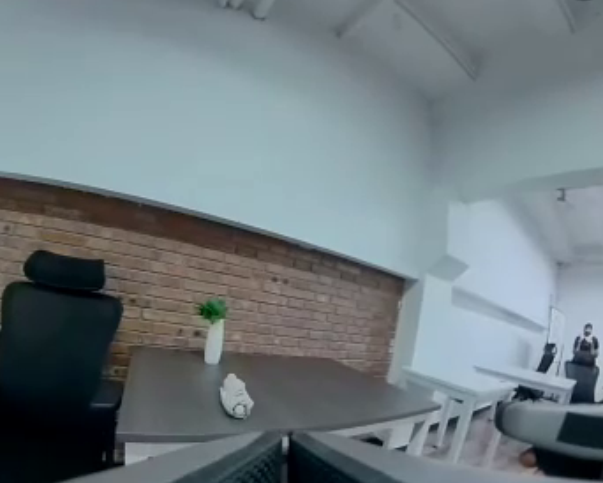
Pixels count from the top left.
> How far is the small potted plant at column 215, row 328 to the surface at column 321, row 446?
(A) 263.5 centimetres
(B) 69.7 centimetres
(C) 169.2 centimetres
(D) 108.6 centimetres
D
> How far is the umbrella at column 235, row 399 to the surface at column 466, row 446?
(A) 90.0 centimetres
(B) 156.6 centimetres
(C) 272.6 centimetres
C
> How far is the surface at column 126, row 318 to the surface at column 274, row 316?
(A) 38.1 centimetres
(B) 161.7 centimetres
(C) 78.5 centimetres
C
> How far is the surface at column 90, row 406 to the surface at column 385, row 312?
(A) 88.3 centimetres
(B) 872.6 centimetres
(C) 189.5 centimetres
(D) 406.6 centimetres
C
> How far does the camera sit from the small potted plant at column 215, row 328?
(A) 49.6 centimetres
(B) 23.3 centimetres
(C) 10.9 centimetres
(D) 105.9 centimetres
D
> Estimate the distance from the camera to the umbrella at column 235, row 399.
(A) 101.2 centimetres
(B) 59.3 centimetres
B
